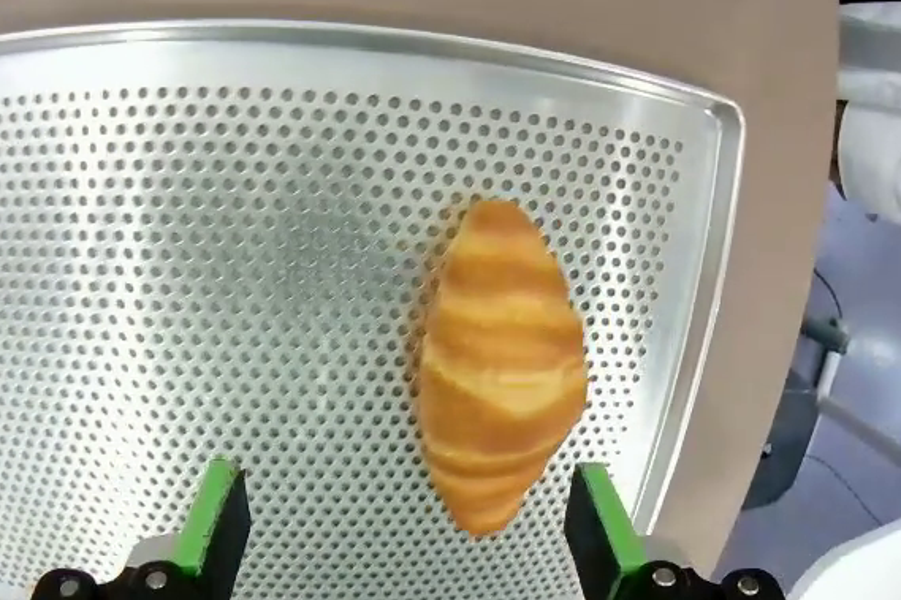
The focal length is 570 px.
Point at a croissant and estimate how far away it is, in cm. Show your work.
Pixel: (499, 364)
Edge pixels: (415, 368), (586, 368)
Size in the image = 586 − 415 = 171 px
Real size ≈ 6.6 cm
Depth = focal length × real size ÷ size in the image = 570 × 6.6 ÷ 171 = 22.0 cm
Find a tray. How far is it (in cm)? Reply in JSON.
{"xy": [138, 239], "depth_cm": 21.2}
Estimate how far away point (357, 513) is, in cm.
26.1
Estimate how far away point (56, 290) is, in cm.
21.0
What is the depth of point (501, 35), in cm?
21.2
